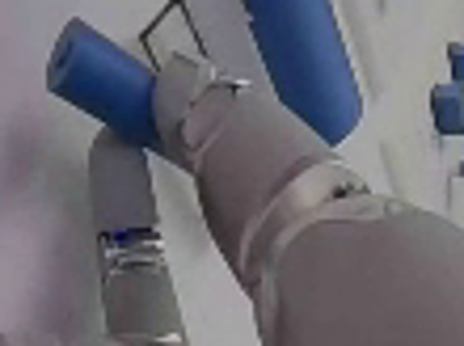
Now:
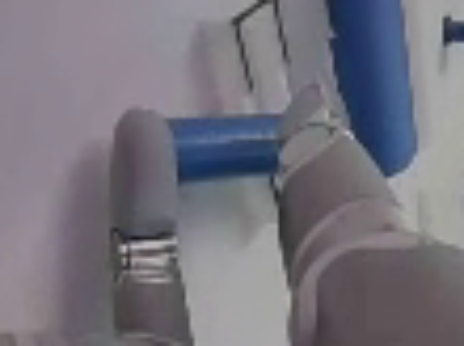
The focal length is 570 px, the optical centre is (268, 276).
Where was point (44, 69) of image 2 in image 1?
out of view
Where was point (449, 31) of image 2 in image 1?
out of view
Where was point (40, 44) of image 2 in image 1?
out of view
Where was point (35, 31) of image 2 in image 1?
out of view
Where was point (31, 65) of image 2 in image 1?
out of view
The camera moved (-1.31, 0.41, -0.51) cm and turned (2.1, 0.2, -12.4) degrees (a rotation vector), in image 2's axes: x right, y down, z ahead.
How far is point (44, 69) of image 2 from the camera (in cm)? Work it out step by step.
Same point in image 1: out of view, so can't triangulate
Estimated depth ~ 12.9 cm
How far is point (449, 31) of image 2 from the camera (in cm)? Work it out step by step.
Same point in image 1: out of view, so can't triangulate
Estimated depth ~ 26.1 cm
